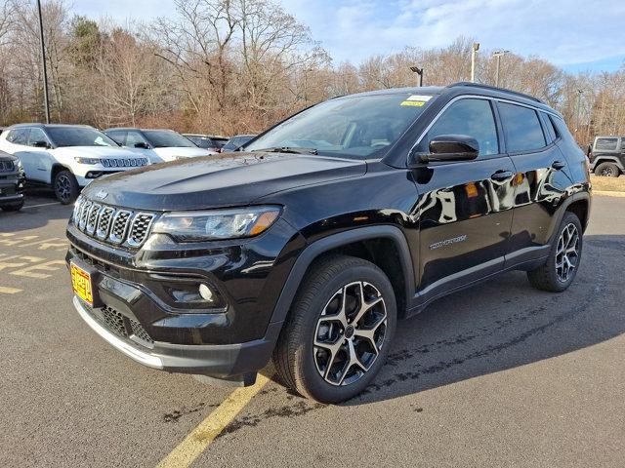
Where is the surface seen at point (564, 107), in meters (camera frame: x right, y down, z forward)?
(31.98, -16.02, 60.44)

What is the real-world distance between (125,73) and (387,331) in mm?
38831

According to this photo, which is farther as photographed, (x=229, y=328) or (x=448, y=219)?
(x=448, y=219)

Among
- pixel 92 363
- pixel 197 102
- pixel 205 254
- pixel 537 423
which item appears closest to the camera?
pixel 205 254

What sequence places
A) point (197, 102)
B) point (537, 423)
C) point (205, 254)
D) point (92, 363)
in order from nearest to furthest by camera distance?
point (205, 254), point (537, 423), point (92, 363), point (197, 102)

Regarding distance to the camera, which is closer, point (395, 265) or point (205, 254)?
point (205, 254)

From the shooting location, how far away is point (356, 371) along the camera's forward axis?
2.75 m

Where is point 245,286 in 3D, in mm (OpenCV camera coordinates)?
(-303, 237, 2160)

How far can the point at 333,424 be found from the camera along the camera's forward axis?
98.3 inches

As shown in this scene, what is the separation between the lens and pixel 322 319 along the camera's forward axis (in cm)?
250

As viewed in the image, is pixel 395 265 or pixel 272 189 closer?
pixel 272 189

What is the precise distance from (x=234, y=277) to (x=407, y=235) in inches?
45.7

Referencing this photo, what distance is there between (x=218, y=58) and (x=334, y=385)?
32226mm

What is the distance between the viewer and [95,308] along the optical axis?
2553mm

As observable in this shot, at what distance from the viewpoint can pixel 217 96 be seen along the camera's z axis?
31.7 metres

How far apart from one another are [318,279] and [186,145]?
36.5 ft

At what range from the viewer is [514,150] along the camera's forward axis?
3855 millimetres

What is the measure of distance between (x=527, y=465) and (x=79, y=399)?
2367 mm

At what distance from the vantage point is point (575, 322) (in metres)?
3.92

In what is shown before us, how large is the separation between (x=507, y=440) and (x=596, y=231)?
6832 mm

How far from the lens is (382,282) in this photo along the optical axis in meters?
2.74

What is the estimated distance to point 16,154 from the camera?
34.9ft

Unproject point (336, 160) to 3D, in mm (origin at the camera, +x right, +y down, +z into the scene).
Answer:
(145, -447, 2893)
